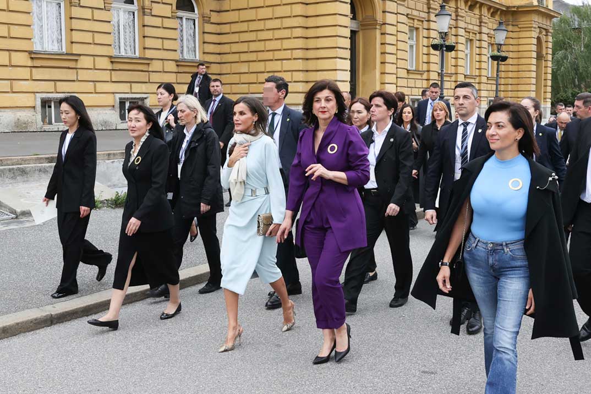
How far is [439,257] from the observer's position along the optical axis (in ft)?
13.4

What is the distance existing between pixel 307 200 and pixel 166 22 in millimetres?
21660

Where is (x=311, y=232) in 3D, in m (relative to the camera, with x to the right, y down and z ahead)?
(0.12, 0.25, 5.03)

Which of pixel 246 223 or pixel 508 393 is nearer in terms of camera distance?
pixel 508 393

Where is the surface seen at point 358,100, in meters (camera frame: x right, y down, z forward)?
(0.66, -1.01, 7.38)

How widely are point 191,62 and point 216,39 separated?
2091mm

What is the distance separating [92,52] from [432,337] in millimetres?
19081

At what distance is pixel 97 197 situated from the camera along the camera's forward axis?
11.7 meters

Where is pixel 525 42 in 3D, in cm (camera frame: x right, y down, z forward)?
(1520, -1025, 4650)

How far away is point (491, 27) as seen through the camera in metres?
43.7

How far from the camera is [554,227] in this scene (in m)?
3.68

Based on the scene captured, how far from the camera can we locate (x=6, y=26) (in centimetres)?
1973

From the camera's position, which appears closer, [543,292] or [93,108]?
[543,292]

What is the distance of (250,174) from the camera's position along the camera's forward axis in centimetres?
537

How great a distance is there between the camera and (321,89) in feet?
16.3

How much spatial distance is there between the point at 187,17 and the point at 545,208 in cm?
2448

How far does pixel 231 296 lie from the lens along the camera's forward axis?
532 cm

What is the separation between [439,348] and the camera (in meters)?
5.34

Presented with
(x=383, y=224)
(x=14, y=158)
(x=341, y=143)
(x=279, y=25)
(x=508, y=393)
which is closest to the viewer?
(x=508, y=393)

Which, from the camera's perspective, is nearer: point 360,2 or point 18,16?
point 18,16

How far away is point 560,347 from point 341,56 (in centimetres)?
2092

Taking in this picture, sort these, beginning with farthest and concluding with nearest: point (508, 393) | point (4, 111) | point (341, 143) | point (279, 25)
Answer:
point (279, 25)
point (4, 111)
point (341, 143)
point (508, 393)

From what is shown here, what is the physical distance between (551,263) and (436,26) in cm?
3391
